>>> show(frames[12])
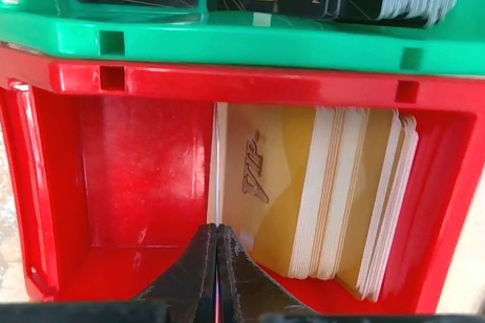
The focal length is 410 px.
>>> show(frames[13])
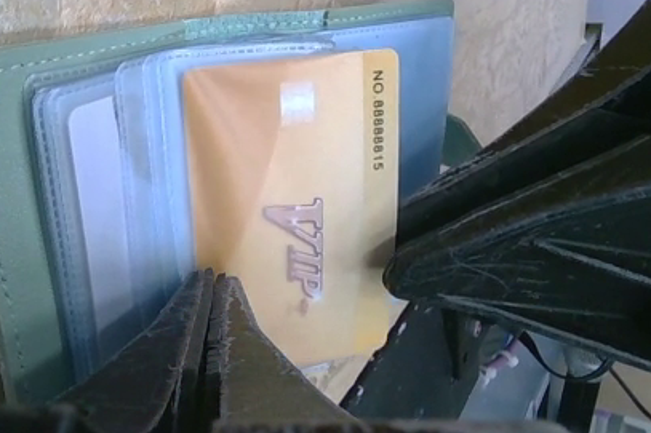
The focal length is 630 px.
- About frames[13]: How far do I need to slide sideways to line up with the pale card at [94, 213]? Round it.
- left 0.02 m
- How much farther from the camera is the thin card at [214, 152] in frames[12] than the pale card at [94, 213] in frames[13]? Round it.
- 0.09 m
